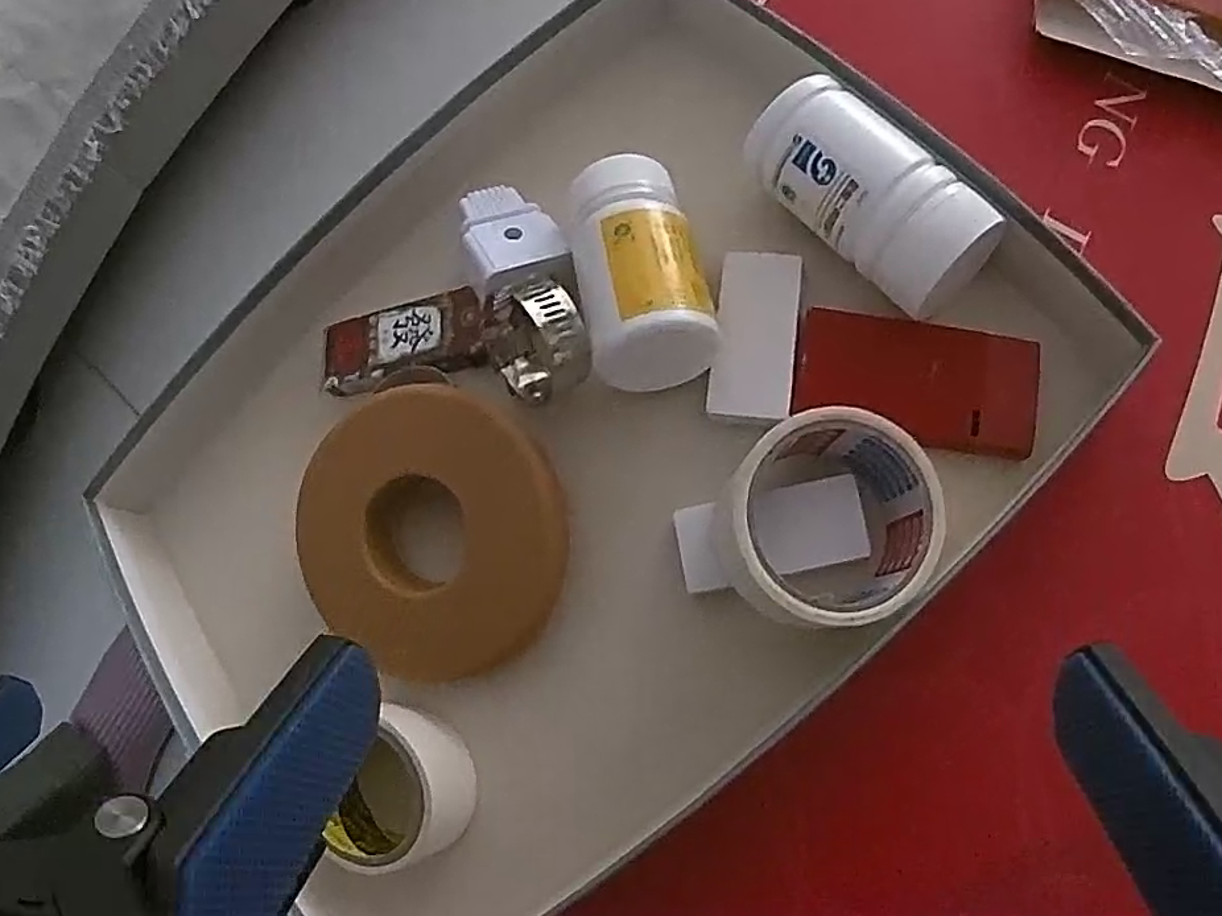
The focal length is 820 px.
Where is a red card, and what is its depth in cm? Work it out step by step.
Pixel: (923, 380)
Edge pixels: (794, 364), (1037, 403)
Apparent size = √((1037 - 794)² + (403 - 364)²) = 246 px
Actual size ≈ 6.9 cm
Distance from the camera = focal length · actual size / apparent size = 820 · 6.9 / 246 = 23.0 cm
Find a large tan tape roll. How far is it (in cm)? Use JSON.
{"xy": [434, 535], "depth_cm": 22.7}
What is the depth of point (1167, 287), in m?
0.227
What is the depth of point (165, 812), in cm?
6.5
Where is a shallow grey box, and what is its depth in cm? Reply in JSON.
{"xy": [1074, 288], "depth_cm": 20.3}
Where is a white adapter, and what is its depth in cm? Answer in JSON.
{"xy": [507, 235], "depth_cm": 23.4}
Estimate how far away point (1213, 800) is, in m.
0.068
